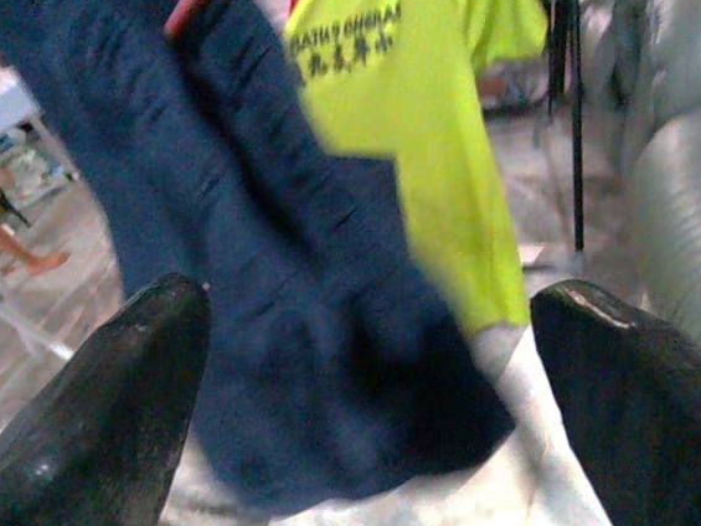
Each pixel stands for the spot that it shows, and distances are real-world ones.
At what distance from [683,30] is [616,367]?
78.8 centimetres

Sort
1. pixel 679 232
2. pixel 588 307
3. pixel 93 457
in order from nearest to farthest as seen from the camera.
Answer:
pixel 93 457 < pixel 588 307 < pixel 679 232

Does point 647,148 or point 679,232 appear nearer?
point 679,232

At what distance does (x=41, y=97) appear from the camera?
0.199 metres

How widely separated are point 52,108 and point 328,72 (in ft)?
1.239

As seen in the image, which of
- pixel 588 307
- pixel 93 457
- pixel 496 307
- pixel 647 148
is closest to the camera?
pixel 93 457

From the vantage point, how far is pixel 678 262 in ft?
1.836

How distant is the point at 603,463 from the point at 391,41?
55.3cm

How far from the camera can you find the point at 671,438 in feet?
0.215

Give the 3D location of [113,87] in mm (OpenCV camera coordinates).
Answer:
(-90, -67, 188)

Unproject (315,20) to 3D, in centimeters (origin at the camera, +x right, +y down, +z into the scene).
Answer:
(-3.6, -24.7, 50.9)

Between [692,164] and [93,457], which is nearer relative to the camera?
[93,457]

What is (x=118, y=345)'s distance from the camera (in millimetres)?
66

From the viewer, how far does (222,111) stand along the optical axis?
0.193 metres

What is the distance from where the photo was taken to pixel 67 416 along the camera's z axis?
0.196ft

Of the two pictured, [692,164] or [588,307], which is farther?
[692,164]

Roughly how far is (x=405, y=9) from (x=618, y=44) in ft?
2.167

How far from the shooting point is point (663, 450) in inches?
2.65

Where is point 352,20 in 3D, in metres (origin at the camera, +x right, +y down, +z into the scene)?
(0.002, -0.256, 0.530)

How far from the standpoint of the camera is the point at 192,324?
8.4 cm

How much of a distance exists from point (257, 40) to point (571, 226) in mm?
1149

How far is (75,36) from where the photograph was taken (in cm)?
18.4

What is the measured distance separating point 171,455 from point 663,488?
2.83 inches
